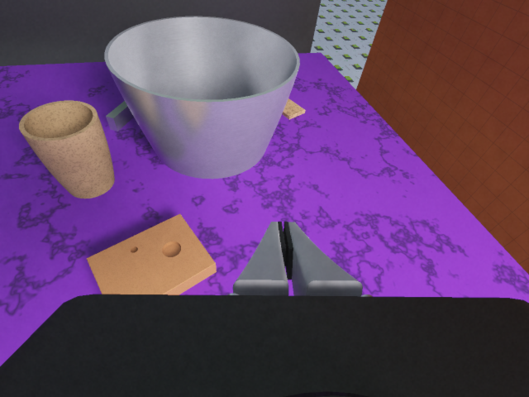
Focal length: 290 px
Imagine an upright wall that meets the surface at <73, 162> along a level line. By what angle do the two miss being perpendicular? 87°
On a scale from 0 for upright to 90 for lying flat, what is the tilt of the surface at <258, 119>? 11°
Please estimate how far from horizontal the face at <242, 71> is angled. 78°
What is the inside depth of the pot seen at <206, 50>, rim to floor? 5in
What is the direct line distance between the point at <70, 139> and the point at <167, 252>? 5in
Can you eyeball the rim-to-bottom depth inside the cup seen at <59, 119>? 3in
